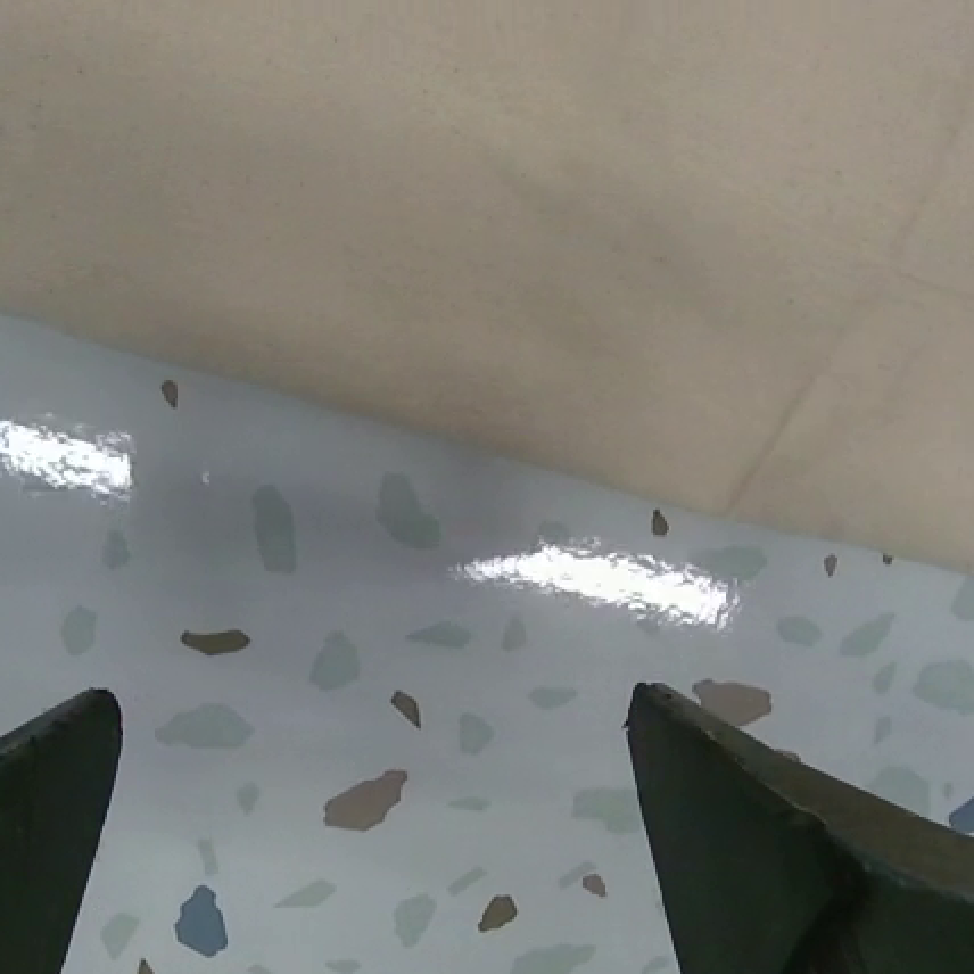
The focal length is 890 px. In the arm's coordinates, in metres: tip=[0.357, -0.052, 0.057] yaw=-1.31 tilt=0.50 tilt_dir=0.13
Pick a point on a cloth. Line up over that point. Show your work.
Cloth: at (781, 260)
Going straight down, the gripper lands at: (367, 594)
Error right in the image ≈ 0.082 m
Error up in the image ≈ 0.069 m
Image right, in the arm's axes = (cos(yaw), sin(yaw)) = (cos(-1.31), sin(-1.31)) = (0.258, -0.966)
Image up, in the arm's axes = (-sin(yaw), cos(yaw)) = (0.966, 0.258)
Move = error right × image right + error up × image up = 0.082 × (0.258, -0.966) + 0.069 × (0.966, 0.258) = (0.088, -0.061) m
Target = tip + move = (0.357, -0.052) + (0.088, -0.061) = (0.445, -0.113) m
Length of the move = √(0.088² + (-0.061)²) = 0.107 m
Lined up already (within 0.02 m)? 0.107 ≥ 0.02, so no
